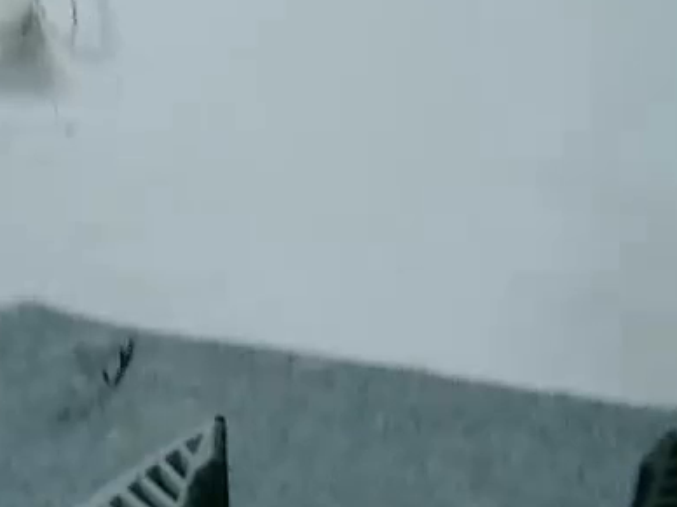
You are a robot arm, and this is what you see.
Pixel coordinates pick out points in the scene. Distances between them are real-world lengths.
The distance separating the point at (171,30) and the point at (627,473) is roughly 0.36 metres.
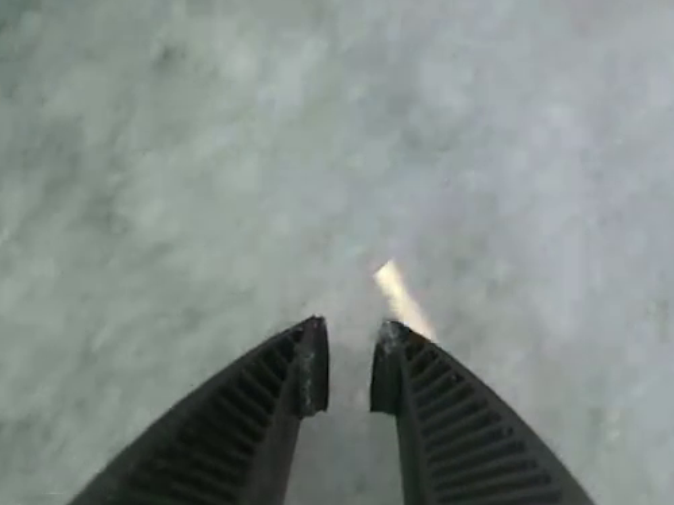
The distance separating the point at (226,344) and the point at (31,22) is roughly 0.09 metres.
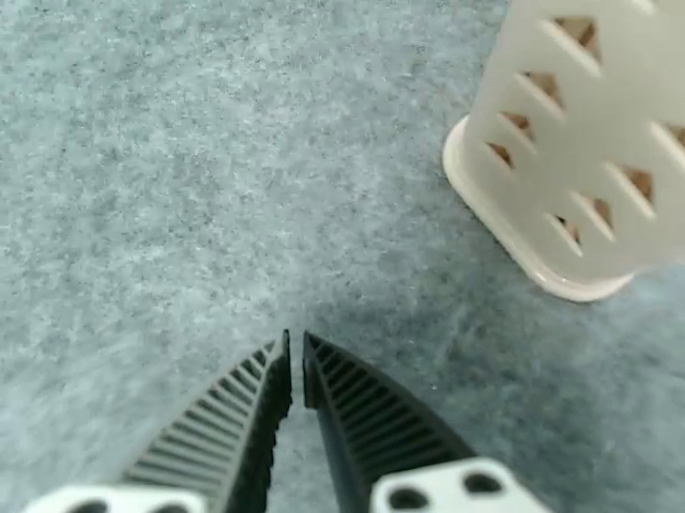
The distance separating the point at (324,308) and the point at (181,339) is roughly 0.05 metres.
